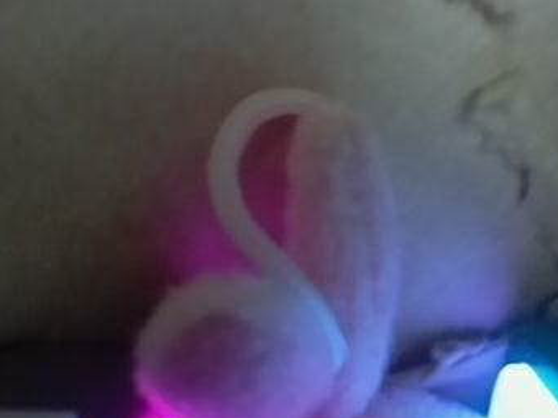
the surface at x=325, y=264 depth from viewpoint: 57 mm
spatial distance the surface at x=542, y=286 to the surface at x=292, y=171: 33 mm
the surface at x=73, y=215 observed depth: 60 mm
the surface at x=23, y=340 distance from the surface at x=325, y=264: 37 mm
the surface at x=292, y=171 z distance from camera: 56 mm
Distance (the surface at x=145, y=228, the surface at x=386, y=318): 28 mm
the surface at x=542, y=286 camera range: 61 mm
